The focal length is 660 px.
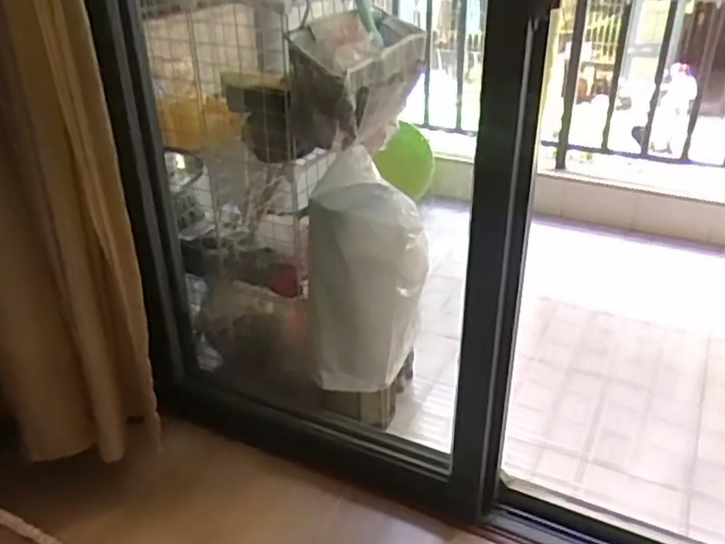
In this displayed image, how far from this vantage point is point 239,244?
1.484 metres

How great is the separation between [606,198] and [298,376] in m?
1.217

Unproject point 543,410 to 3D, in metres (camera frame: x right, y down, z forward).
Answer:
(0.434, 0.334, 1.589)

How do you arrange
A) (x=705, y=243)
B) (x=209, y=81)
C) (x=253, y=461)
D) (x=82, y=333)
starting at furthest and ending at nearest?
1. (x=705, y=243)
2. (x=209, y=81)
3. (x=253, y=461)
4. (x=82, y=333)

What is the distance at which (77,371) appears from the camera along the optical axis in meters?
1.201

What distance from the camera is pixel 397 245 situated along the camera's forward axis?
4.134 feet

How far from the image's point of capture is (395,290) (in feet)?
4.381

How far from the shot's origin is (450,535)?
120.7 centimetres

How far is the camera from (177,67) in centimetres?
150.2

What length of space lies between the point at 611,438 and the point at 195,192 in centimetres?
116.7

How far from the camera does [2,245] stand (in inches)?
42.22

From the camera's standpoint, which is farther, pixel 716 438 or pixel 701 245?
pixel 701 245

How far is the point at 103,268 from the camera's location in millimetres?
1124

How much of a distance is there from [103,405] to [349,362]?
1.649 ft

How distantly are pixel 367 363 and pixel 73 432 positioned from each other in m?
0.596

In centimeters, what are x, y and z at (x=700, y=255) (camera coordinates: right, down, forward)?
(112.2, -5.5, 219.6)

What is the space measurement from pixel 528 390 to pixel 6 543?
4.120 ft

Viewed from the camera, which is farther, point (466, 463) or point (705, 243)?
point (705, 243)

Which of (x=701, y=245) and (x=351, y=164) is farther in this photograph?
(x=701, y=245)

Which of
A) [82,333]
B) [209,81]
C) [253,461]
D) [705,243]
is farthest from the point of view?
[705,243]

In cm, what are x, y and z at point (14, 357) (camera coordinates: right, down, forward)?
(-62.3, 15.2, 118.3)

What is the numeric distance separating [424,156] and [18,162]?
1448 millimetres

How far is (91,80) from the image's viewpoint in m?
0.989
